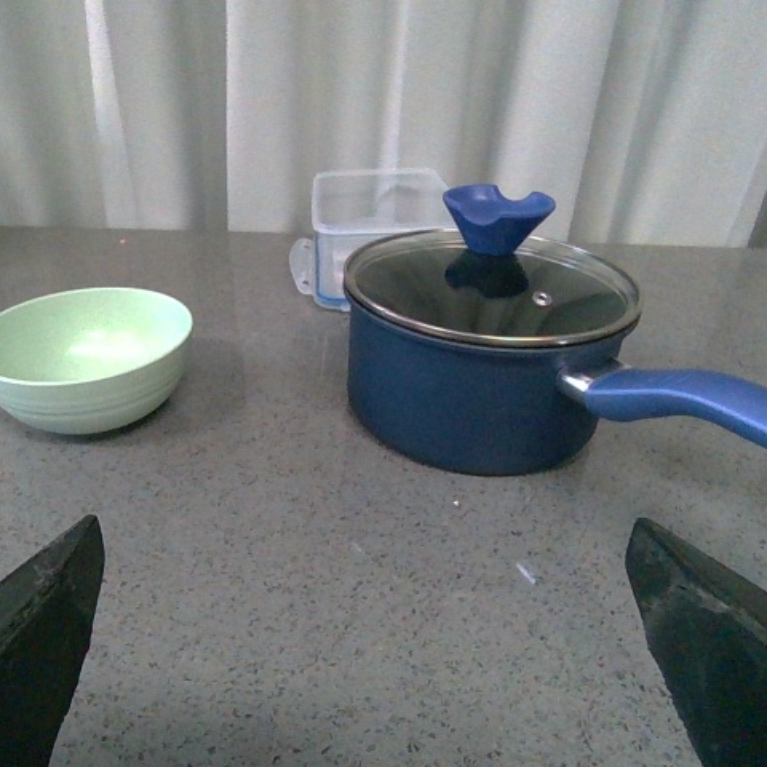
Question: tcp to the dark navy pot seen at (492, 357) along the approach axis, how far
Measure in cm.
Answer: 19.7 centimetres.

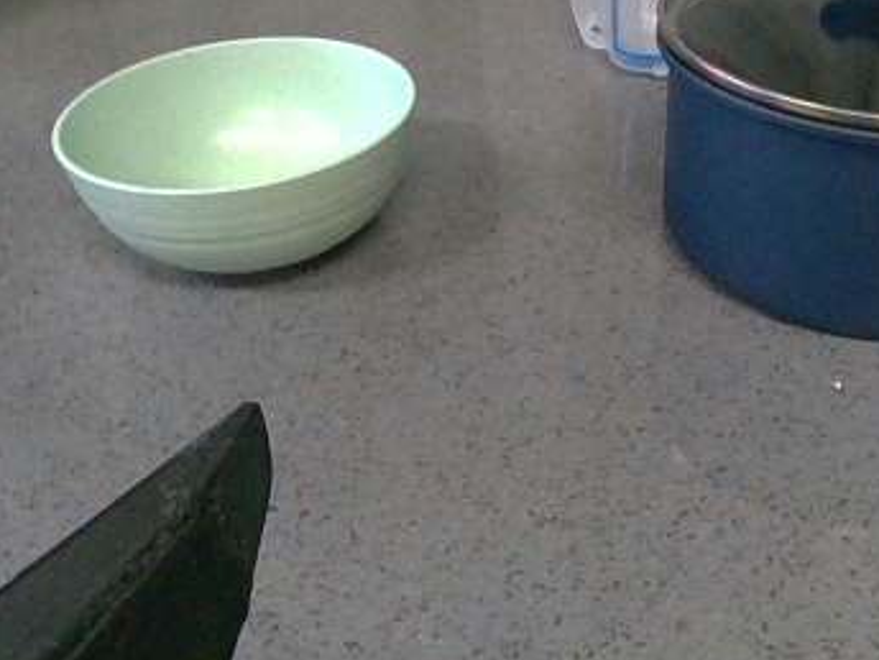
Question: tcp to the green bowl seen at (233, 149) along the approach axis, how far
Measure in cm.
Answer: 31.0 centimetres.

